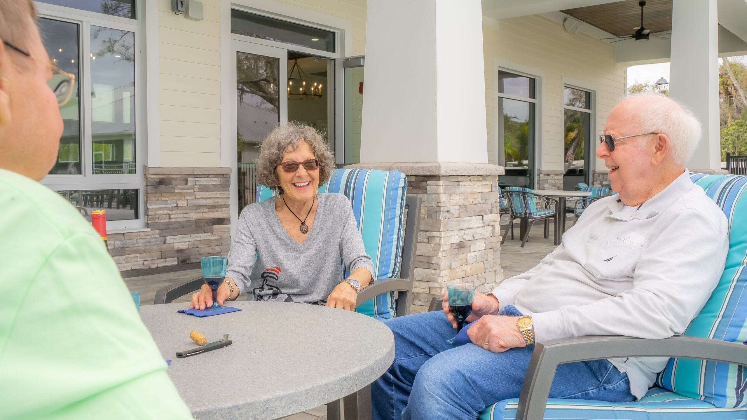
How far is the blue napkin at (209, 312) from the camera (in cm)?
155.0
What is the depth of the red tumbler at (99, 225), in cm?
146.9
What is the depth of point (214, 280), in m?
1.648
